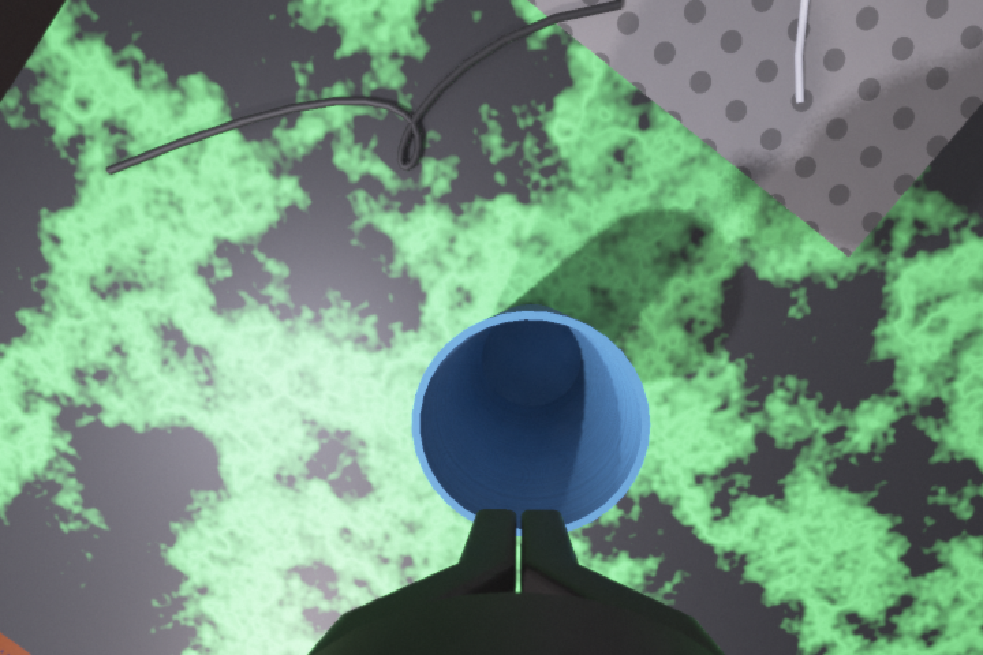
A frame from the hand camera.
Query: Project the fingertip-to-cup at (531, 418) vector onto the approach axis: how long is it?
(1) 16.7 centimeters
(2) 10.9 centimeters
(3) 7.1 centimeters
(4) 4.7 centimeters
Result: 1
Query: What is the Euclidean distance from the gripper fingertips to the point at (585, 131)?
(1) 88.5 centimeters
(2) 44.2 centimeters
(3) 22.1 centimeters
(4) 177.2 centimeters
Result: 3
Query: Am I to the right of the point at (467, 299), meaning I should slide left?
(1) Yes
(2) No
Result: 1
Query: What is the distance between the camera and the point at (467, 299)?
(1) 29.1 centimeters
(2) 93.2 centimeters
(3) 16.2 centimeters
(4) 52.0 centimeters
Result: 1
